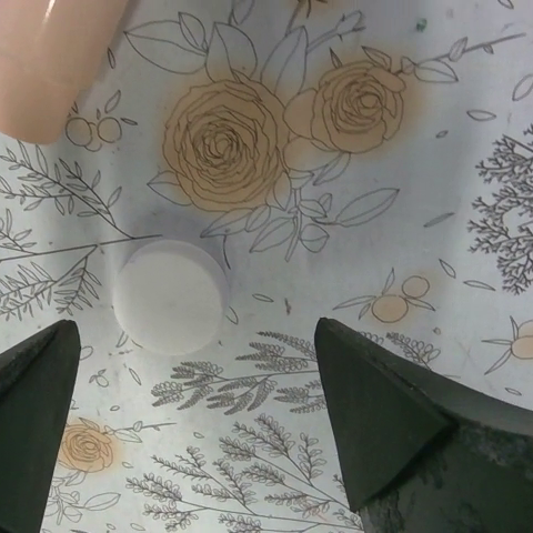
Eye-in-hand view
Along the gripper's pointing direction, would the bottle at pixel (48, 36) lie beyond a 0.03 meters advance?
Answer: yes
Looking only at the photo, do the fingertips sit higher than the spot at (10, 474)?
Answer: yes
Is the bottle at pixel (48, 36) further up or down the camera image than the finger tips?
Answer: up
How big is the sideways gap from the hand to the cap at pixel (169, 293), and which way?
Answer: 0.01 meters left
